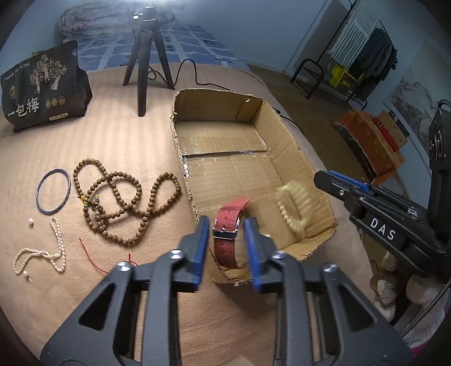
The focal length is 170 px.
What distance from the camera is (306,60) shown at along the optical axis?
4.436 feet

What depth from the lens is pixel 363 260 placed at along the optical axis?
0.833 feet

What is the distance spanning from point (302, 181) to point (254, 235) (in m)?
0.178

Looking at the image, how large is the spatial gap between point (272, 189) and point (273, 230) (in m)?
0.066

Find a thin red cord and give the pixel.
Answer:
(90, 256)

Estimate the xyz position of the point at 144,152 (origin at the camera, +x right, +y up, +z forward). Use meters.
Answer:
(-0.118, 0.037, 0.231)

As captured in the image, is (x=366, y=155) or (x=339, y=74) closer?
(x=366, y=155)

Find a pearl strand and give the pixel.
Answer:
(59, 247)

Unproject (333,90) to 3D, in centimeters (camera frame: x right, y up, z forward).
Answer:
(159.3, 128.8, 197.9)

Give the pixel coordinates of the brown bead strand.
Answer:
(118, 203)

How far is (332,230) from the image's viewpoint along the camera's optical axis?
7.22 inches

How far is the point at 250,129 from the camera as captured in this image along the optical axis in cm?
32.1

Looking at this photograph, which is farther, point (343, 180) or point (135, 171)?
point (135, 171)

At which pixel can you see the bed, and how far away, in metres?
(85, 141), 0.205 metres

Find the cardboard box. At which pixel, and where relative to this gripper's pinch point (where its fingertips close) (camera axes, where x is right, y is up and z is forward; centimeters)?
[296, 158], offset (10.9, 6.5, 12.2)

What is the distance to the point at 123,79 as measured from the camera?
31.7cm

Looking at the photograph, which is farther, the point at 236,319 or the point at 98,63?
the point at 98,63

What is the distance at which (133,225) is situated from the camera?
174 mm

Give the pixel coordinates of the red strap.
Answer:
(226, 242)

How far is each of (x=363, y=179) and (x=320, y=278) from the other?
147.4cm

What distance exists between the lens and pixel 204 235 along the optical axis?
0.100 metres

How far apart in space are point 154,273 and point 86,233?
0.515 ft

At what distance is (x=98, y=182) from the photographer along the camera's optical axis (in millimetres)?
176
